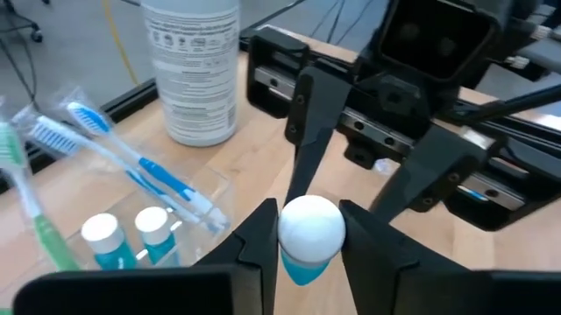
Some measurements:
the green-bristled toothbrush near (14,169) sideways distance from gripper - 7 inches left
